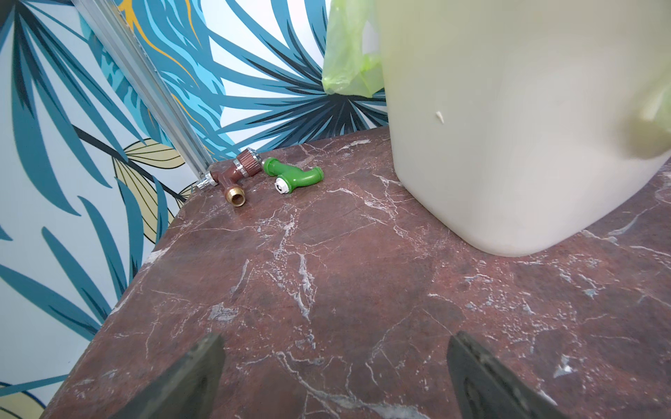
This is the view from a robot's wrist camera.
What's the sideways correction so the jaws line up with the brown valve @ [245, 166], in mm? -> Roughly 139 mm left.
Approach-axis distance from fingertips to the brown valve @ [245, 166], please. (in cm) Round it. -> Roughly 29 cm.
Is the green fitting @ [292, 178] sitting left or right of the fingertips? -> Left, judging by the image.
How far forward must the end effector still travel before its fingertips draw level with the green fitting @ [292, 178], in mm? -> Around 246 mm forward.
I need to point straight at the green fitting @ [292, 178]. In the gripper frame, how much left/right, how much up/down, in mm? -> It's 59 mm left and 23 mm down in the gripper's frame.
